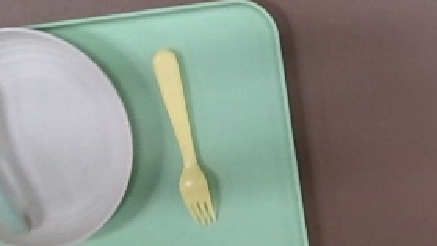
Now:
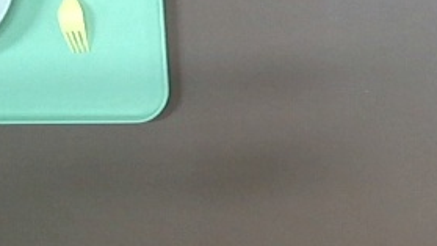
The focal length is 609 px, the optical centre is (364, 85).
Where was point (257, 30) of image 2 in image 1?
[406, 181]
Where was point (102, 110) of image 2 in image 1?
out of view
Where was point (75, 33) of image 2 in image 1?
[200, 203]
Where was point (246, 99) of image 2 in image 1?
out of view
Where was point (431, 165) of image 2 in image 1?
out of view
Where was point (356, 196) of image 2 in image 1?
out of view
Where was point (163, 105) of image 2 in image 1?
out of view
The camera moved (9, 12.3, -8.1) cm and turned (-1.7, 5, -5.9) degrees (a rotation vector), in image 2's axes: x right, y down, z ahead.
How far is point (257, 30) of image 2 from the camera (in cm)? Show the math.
Match in image 1: (406, 181)
Lens distortion: small
Corrected for the turn = (406, 181) rotated by (1.7, -5, 5.9) degrees = (344, 164)
Parallax in y = 164 - 30 = 134 px
Pixels from centre = 164 - 85 = 79 px
Depth = (focal length × move down - pixels from centre × move ahead) / parallax = (609 × 12.3 - 79 × (-8.1)) / 134 = (7490.7 - (-639.9)) / 134 = 8130.6 / 134 = 60.7 cm
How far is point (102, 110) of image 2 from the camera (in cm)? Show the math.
Match in image 1: out of view, so can't triangulate
Depth by eye ≈ 61.8 cm
